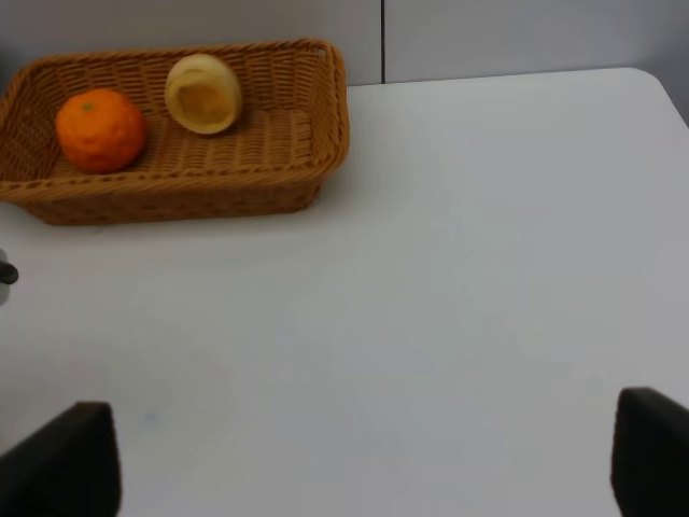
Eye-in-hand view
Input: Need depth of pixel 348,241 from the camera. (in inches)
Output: Looks like 20.2 in.
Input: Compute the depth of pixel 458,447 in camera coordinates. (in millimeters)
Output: Approximately 392 mm.
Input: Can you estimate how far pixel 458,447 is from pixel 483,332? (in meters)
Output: Best guess: 0.088 m.
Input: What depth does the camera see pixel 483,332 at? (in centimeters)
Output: 44.7 cm from the camera.
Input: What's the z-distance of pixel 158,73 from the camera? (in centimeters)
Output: The depth is 60.8 cm.
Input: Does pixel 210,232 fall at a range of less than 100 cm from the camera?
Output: yes
